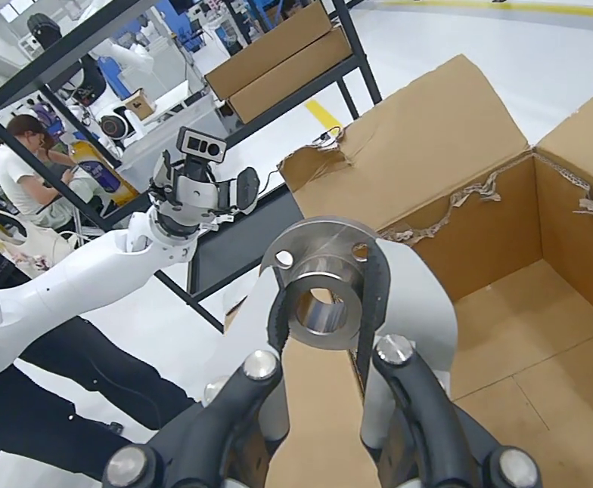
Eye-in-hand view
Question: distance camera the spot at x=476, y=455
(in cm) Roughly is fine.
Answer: 7

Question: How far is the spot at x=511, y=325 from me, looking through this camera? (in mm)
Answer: 381

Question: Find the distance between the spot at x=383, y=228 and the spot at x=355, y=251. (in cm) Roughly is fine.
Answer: 25

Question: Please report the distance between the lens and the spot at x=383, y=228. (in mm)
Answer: 364

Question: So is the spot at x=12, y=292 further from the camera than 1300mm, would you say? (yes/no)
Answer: no

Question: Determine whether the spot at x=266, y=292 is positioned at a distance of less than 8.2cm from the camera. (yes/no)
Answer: no

